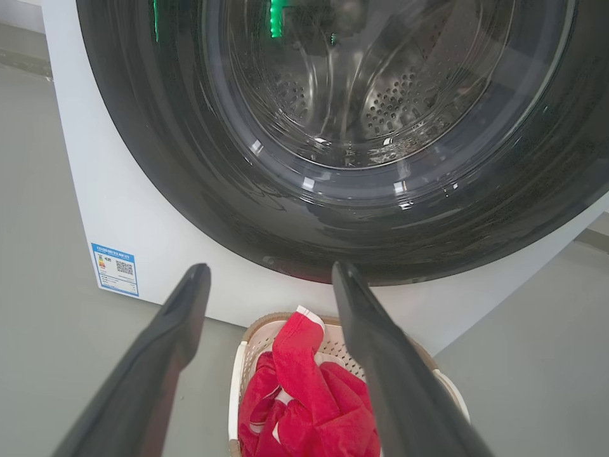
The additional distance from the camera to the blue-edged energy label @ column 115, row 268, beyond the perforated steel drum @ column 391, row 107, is 13.8 cm.
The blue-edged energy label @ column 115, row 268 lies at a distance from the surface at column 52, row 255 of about 20.9 cm.
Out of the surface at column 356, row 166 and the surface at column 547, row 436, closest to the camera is the surface at column 356, row 166.
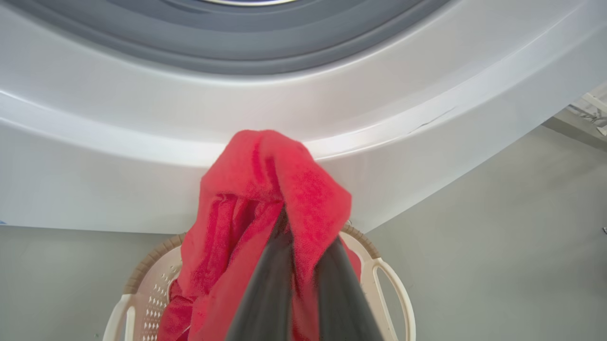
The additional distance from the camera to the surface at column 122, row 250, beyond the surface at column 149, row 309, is 10.6 cm.
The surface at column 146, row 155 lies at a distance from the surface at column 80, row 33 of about 9.8 cm.
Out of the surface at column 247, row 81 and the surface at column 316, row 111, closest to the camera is the surface at column 247, row 81.
